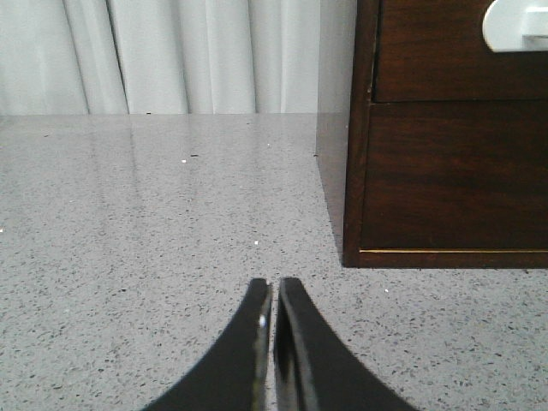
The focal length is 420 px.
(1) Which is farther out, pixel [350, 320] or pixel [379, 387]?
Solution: Pixel [350, 320].
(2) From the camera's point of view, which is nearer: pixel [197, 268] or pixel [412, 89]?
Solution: Pixel [412, 89].
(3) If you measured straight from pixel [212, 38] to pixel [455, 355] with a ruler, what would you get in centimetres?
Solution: 66.0 cm.
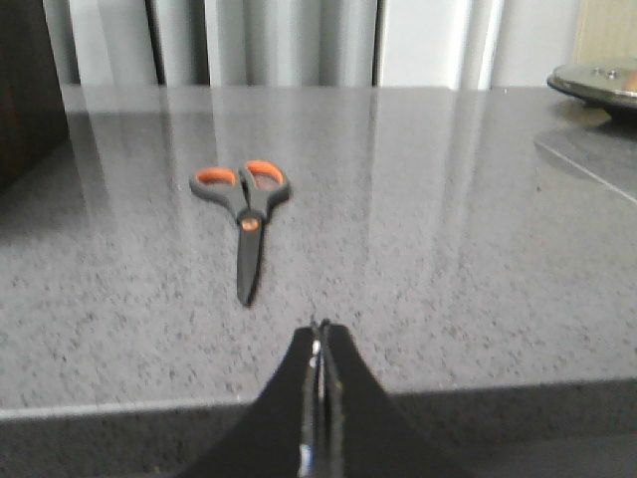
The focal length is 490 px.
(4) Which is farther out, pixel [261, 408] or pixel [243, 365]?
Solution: Pixel [243, 365].
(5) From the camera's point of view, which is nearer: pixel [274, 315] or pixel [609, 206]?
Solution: Pixel [274, 315].
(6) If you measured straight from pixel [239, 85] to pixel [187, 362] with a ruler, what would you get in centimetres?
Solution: 62.5 cm.
